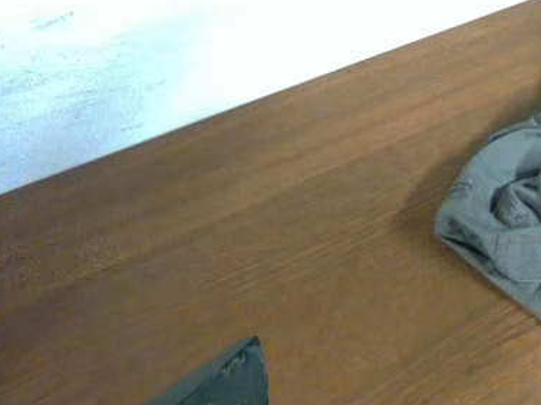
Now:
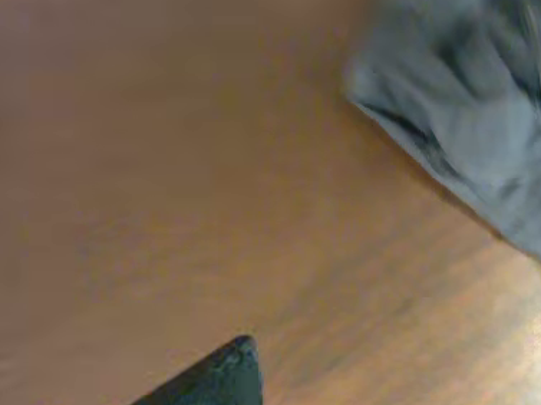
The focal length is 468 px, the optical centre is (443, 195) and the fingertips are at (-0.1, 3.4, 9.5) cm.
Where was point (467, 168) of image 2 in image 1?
[510, 274]
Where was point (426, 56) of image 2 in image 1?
[477, 207]
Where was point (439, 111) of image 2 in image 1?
[490, 239]
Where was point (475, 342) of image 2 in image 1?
[525, 398]
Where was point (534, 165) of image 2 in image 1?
out of view
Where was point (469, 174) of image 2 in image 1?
[513, 278]
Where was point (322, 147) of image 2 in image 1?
[420, 266]
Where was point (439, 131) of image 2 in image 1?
[491, 251]
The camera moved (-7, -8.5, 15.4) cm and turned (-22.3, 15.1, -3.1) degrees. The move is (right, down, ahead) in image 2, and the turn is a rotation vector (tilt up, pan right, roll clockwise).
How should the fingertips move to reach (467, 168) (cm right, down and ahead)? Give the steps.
Same point in image 1: (510, 274)
Lens distortion: small
With the camera's turn undone = (510, 274) rotated by (22.3, -15.1, 3.1) degrees = (385, 89)
Parallax in x = 385 - 467 = -82 px
Pixels from centre = 385 - 443 = -58 px
Depth = (focal length · move right - pixels from centre · move ahead) / parallax = (468 · (-7) - (-58) · 15.4) / (-82) = (-3276 - (-893.2)) / (-82) = -2382.8 / (-82) = 29.1 cm
Right of the camera = (x - centre x) · depth / focal length = (467 - 443) · 29.1 / 468 = 1.5 cm
Down from the camera = (y - centre y) · depth / focal length = (168 - 195) · 29.1 / 468 = -1.7 cm
From the fingertips = (right, down, depth) - fingertips = (1.5, -1.7, 29.1) - (-0.1, 3.4, 9.5) = (1.6, -5.1, 19.6) cm
Between the fingers? no
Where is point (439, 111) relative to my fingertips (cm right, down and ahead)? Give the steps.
Same point in image 1: (490, 239)
Lens distortion: small
With the camera's turn undone = (490, 239) rotated by (22.3, -15.1, 3.1) degrees = (366, 50)
Parallax in x = 366 - 439 = -73 px
Pixels from centre = 366 - 443 = -77 px
Depth = (focal length · move right - pixels from centre · move ahead) / parallax = (468 · (-7) - (-77) · 15.4) / (-73) = (-3276 - (-1185.8)) / (-73) = -2090.2 / (-73) = 28.6 cm
Right of the camera = (x - centre x) · depth / focal length = (439 - 443) · 28.6 / 468 = -0.2 cm
Down from the camera = (y - centre y) · depth / focal length = (111 - 195) · 28.6 / 468 = -5.1 cm
From the fingertips = (right, down, depth) - fingertips = (-0.2, -5.1, 28.6) - (-0.1, 3.4, 9.5) = (-0.1, -8.5, 19.1) cm
Between the fingers? no
